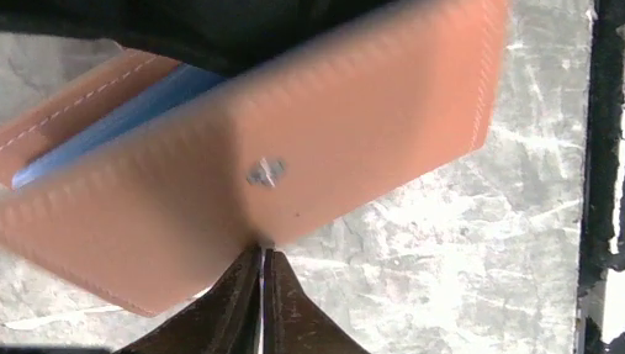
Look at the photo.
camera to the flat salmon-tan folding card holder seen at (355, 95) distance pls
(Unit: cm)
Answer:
Roughly 10.2 cm
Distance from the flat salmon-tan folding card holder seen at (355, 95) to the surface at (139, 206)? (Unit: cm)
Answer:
Roughly 4.6 cm
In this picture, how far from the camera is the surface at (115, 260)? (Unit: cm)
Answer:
Roughly 10.8 cm
